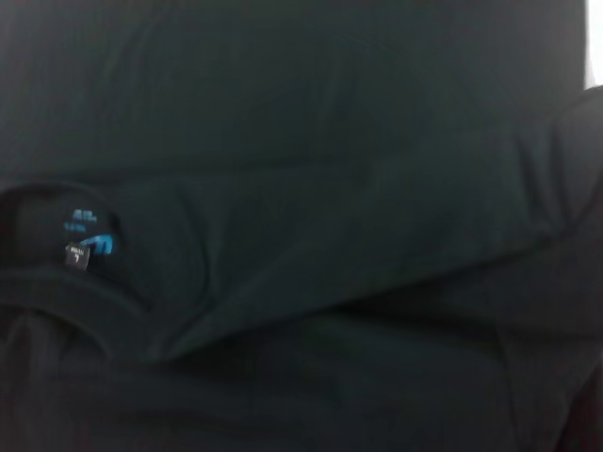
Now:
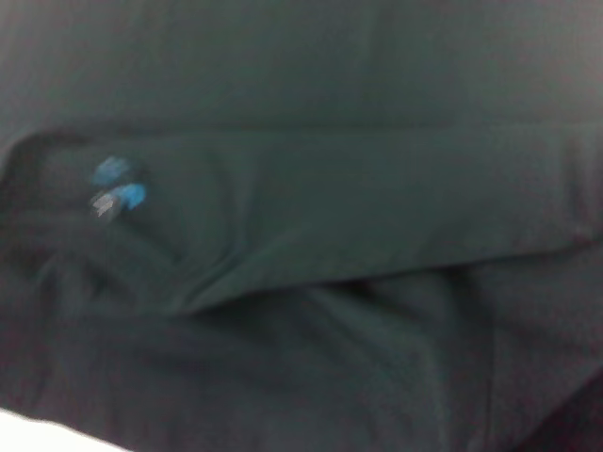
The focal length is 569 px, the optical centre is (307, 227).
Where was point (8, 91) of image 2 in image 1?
out of view
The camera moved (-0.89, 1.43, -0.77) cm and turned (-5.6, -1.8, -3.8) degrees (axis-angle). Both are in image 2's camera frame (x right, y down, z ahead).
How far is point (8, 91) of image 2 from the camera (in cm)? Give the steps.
Same point in image 1: out of view, so can't triangulate
Depth by eye ~ 42.6 cm
